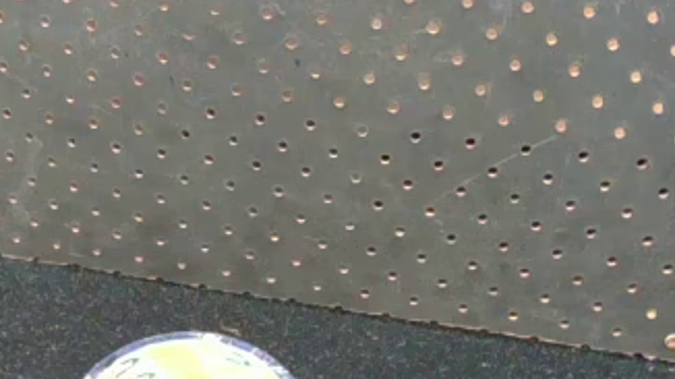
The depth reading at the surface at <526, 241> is 35.4 cm.
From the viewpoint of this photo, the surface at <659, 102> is 32.5 cm away.
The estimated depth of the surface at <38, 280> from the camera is 37.2 cm.
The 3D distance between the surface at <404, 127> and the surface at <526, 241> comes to 8.4 cm.
